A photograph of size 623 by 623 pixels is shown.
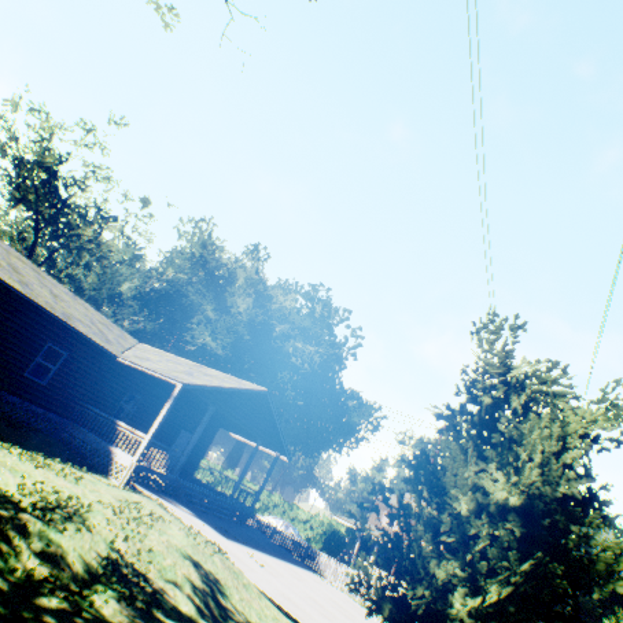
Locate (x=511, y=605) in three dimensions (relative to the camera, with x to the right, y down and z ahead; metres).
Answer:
(2.22, 3.29, 4.74)

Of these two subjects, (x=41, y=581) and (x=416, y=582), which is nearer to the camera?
(x=416, y=582)

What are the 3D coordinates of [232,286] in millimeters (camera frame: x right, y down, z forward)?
(-13166, -3957, 73603)

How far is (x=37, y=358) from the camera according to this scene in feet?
59.6

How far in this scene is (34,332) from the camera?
705 inches

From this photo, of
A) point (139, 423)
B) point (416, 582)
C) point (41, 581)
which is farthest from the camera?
point (139, 423)

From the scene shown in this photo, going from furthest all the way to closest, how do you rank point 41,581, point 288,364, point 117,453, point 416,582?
point 288,364
point 117,453
point 41,581
point 416,582

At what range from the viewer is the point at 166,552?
10.3 metres

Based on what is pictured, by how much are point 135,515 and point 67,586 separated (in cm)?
472

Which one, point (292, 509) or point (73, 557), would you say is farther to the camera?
point (292, 509)

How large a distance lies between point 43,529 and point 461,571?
715 cm

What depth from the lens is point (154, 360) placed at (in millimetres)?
21982

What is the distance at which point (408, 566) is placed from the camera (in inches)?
216

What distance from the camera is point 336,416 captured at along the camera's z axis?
75552 mm

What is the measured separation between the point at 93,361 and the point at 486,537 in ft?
64.6

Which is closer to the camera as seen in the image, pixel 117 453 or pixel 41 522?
pixel 41 522

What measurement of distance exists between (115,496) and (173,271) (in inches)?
2482

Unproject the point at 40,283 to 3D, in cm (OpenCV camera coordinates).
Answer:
(-1205, -118, 1964)

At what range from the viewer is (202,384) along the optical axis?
18533 millimetres

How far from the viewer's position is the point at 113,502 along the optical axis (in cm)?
1166

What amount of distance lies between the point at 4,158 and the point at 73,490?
145ft

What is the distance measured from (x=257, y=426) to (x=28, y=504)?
15.5 meters

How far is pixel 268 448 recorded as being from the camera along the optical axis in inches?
1032
